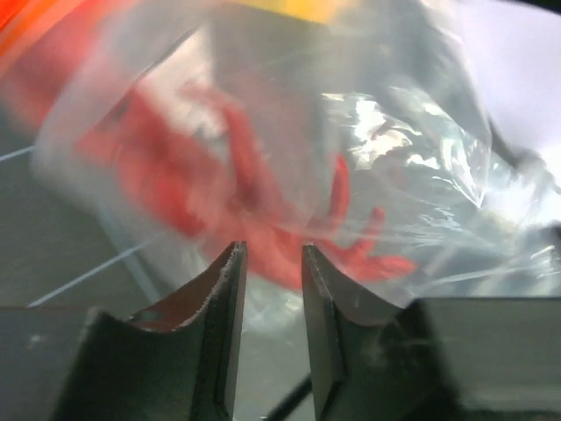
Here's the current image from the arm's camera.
> Which is closer to where the photo was taken from, the spot at pixel x=419, y=271 or the spot at pixel x=152, y=129?
the spot at pixel x=152, y=129
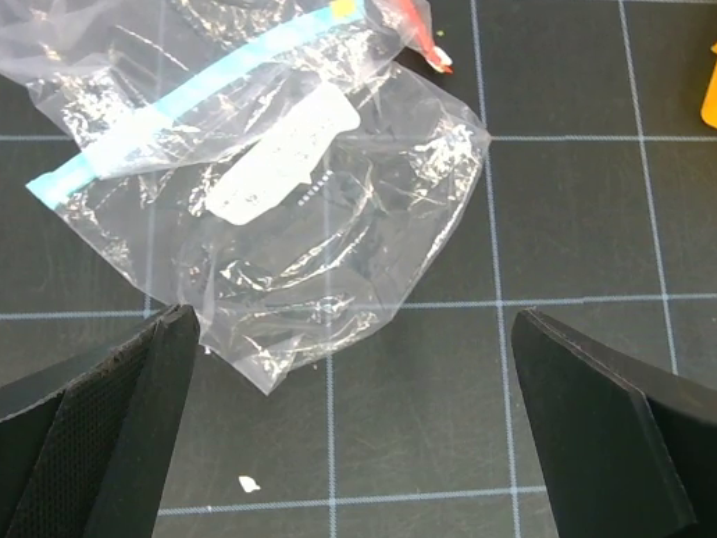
> Which is closer to where the photo was taken from, the spot at pixel x=341, y=156 or the spot at pixel x=563, y=435?
the spot at pixel x=563, y=435
